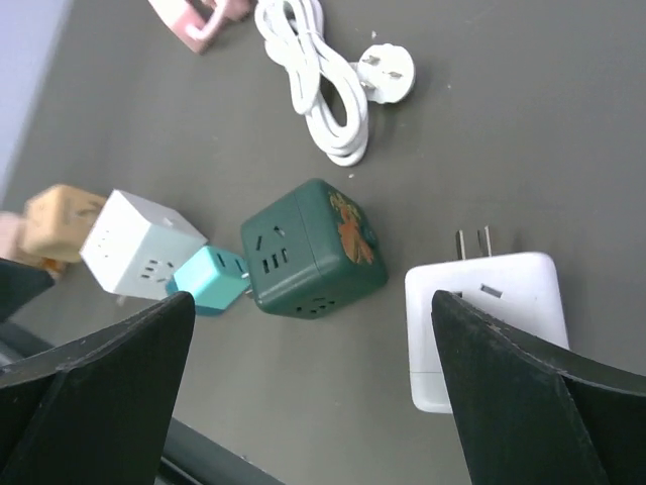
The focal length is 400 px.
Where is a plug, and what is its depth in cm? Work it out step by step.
Location: (385, 68)
Edge pixels: (375, 45), (399, 101)
Span in the image = √((399 − 375)² + (101 − 45)²) = 61 px
Physical span ≈ 3.5 cm
Distance from the camera = focal length × physical span / span in the image = 400 × 3.5 / 61 = 23.0 cm
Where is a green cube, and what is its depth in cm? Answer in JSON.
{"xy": [313, 257], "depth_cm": 19.4}
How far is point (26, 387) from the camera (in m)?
0.06
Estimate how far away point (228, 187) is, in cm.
32.5
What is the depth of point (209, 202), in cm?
33.3
